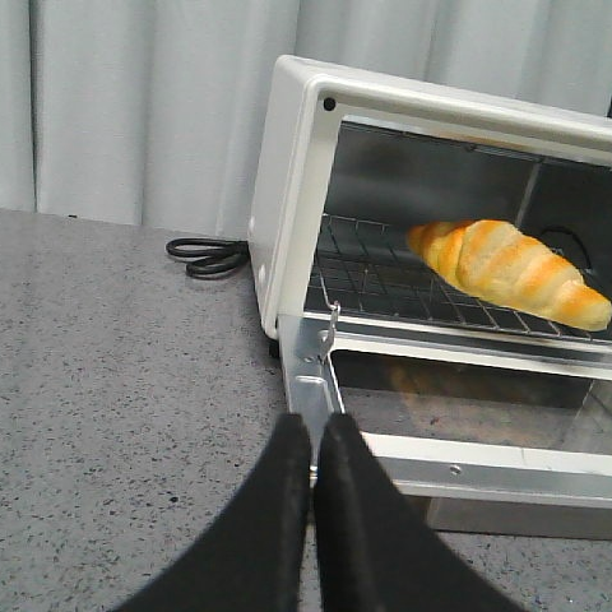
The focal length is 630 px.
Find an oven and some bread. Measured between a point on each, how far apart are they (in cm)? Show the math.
Oven: pixel (514, 421), depth ~ 44.4 cm
Bread: pixel (486, 258), depth ~ 43.4 cm
Gap in the image plane ~ 11.7 cm
Depth gap = 44.4 - 43.4 = 1.0 cm
Total distance = sqrt(gap in the image plane**2 + depth gap**2) = sqrt(11.7**2 + 1.0**2) = 11.7 cm
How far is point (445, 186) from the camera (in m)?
0.662
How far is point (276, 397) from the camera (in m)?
0.418
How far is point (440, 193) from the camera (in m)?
0.664
